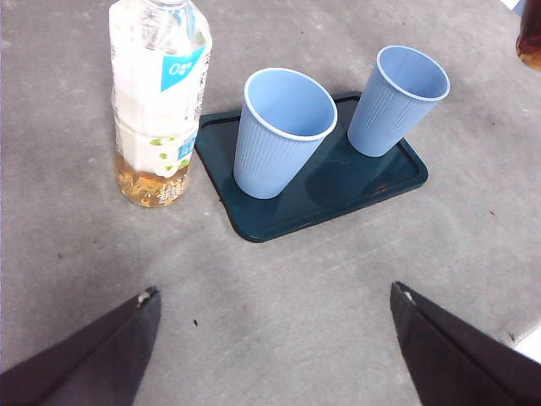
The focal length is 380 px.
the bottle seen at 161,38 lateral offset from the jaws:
left: 6.9 cm
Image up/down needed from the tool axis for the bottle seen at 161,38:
up
